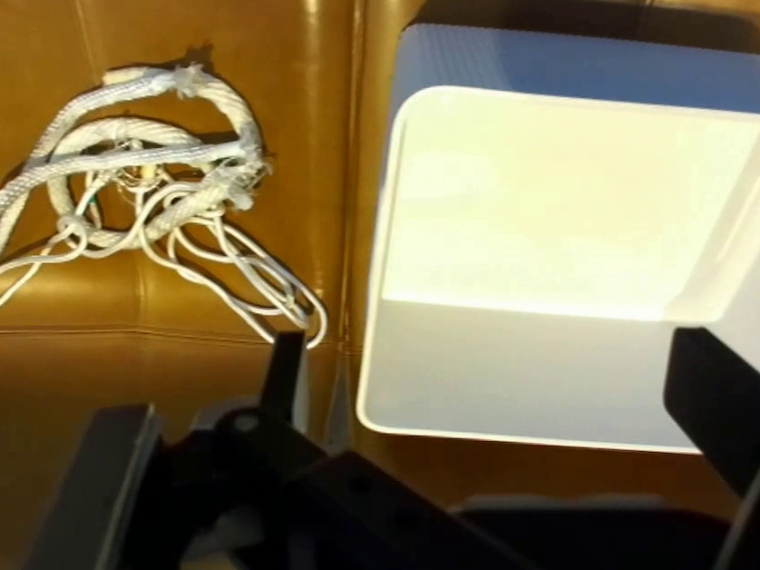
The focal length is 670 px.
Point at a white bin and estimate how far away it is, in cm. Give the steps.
Position in the image: (639, 188)
Edges: (644, 448), (681, 48)
Size in the image = √((681 − 644)² + (448 − 48)²) = 402 px
Physical size ≈ 31.9 cm
Distance = focal length × physical size ÷ size in the image = 670 × 31.9 ÷ 402 = 53.2 cm
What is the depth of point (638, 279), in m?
0.634
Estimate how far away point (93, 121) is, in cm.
55.6
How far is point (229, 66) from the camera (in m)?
0.528
